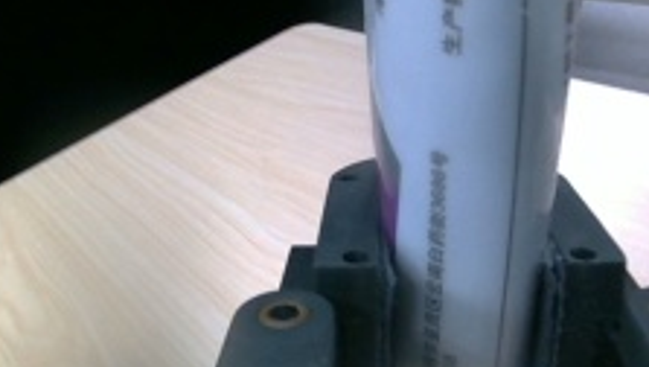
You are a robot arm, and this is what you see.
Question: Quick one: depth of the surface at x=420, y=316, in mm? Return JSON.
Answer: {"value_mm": 79}

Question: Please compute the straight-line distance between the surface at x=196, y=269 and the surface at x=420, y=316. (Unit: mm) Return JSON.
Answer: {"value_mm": 305}

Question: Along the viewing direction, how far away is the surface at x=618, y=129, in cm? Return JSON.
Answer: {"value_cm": 36.7}

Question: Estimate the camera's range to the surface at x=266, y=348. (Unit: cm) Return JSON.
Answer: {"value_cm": 6.6}

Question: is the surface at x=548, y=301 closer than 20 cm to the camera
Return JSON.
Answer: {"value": true}

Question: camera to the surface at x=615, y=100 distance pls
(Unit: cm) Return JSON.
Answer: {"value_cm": 39.3}

